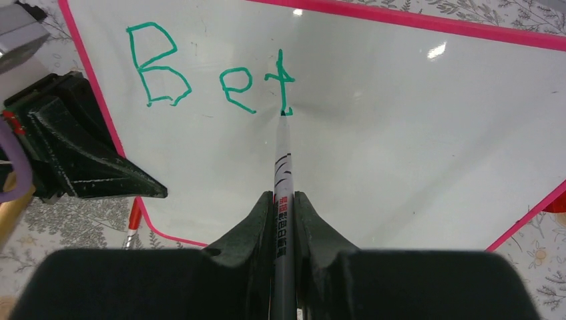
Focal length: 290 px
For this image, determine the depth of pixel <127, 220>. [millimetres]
about 364 millimetres
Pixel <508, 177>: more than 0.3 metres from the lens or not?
no
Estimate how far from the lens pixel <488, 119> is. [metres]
about 0.181 metres
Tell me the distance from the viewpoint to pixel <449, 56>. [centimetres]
about 15.9 centimetres
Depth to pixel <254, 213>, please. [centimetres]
about 11.3 centimetres
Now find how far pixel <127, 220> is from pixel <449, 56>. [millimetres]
about 380 millimetres
